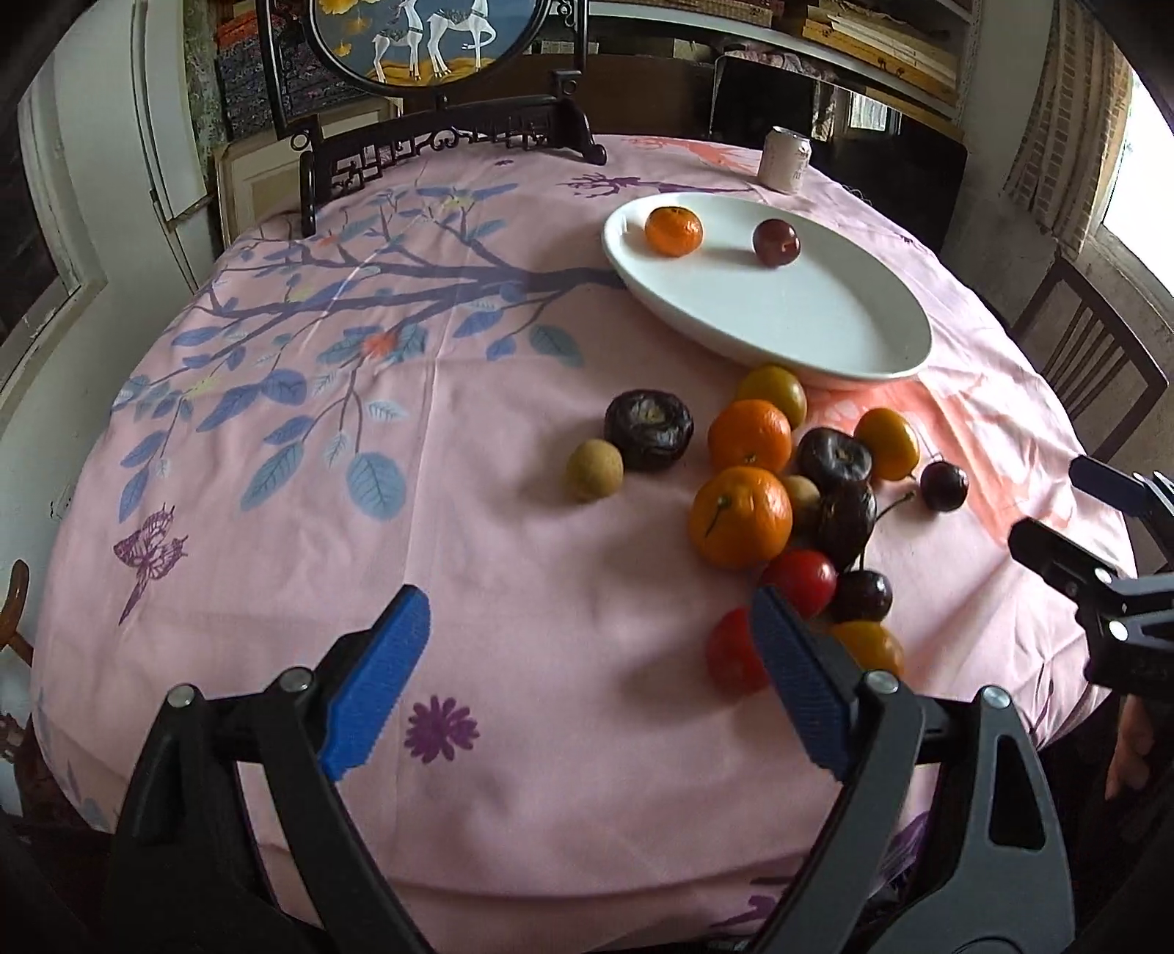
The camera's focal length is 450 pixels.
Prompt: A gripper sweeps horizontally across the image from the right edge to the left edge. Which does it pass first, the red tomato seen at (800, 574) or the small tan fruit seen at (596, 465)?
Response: The red tomato

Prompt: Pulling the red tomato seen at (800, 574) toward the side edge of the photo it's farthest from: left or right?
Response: Left

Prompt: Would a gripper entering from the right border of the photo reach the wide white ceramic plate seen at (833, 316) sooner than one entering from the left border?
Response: Yes

